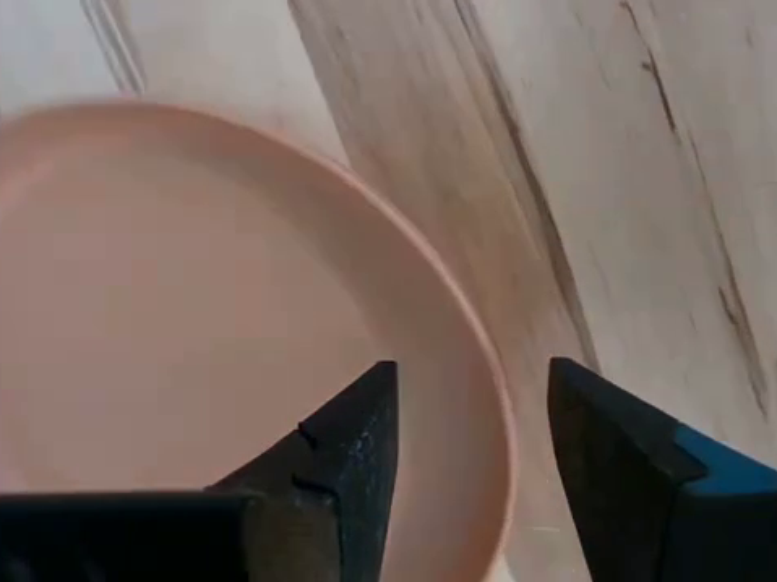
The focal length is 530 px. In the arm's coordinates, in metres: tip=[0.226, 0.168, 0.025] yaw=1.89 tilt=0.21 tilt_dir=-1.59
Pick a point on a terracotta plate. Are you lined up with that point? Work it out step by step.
Terracotta plate: pixel (163, 278)
Where the gripper would land: (492, 324)
Error right in the image ≈ -0.094 m
Error up in the image ≈ 0.009 m
Image right, in the arm's axes = (cos(yaw), sin(yaw)) = (cos(1.89), sin(1.89)) = (-0.314, 0.949)
Image up, in the arm's axes = (-sin(yaw), cos(yaw)) = (-0.949, -0.314)
Move = error right · image right + error up · image up = -0.094 · (-0.314, 0.949) + 0.009 · (-0.949, -0.314) = (0.021, -0.092) m
Target = tip + move = (0.226, 0.168) + (0.021, -0.092) = (0.247, 0.076) m
Length of the move = √(0.021² + (-0.092)²) = 0.094 m
Lined up (within 0.02 m)? 0.094 ≥ 0.02, so no
